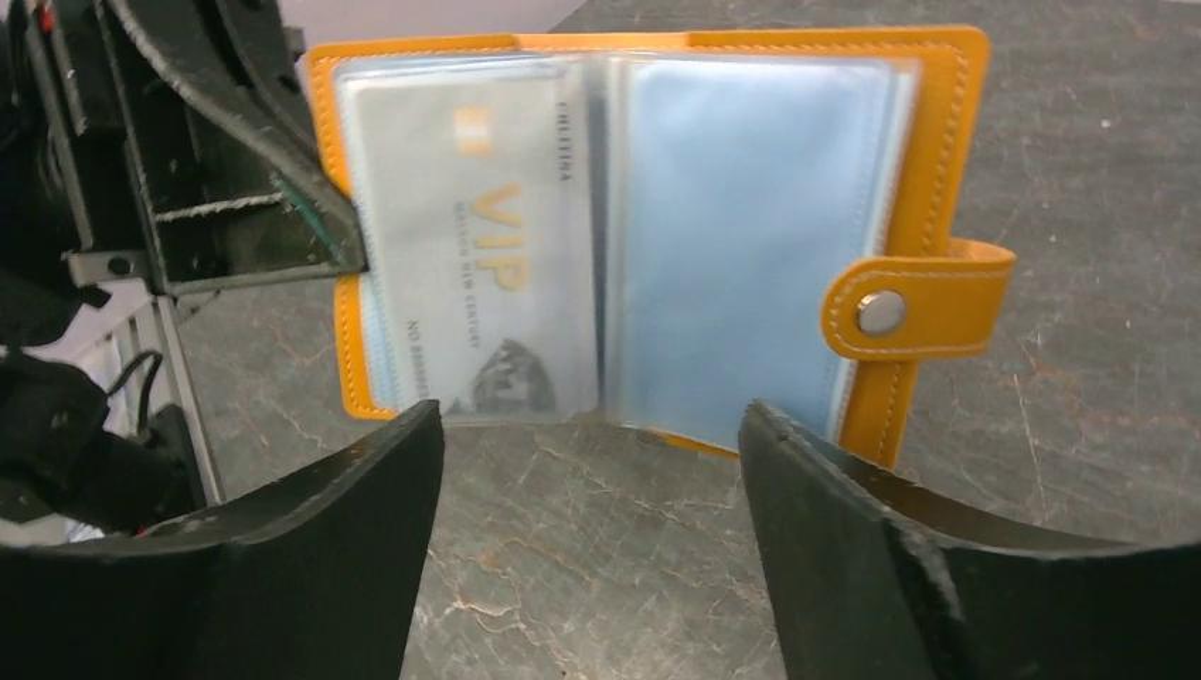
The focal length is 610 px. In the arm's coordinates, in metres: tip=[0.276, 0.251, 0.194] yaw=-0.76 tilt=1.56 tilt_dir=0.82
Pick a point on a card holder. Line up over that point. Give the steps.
Card holder: pixel (718, 339)
Where the gripper would land: (730, 609)
Offset right in the image ≈ 0.034 m
Offset up in the image ≈ 0.011 m
Image right, in the arm's axes = (cos(yaw), sin(yaw)) = (cos(-0.76), sin(-0.76)) = (0.725, -0.689)
Image up, in the arm's axes = (-sin(yaw), cos(yaw)) = (0.689, 0.725)
Move = offset right × image right + offset up × image up = 0.034 × (0.725, -0.689) + 0.011 × (0.689, 0.725) = (0.032, -0.015) m
Goal = tip + move = (0.276, 0.251) + (0.032, -0.015) = (0.308, 0.236) m
Distance to move = √(0.032² + (-0.015)²) = 0.035 m
Lined up before moving (within 0.02 m)? 0.035 ≥ 0.02, so no
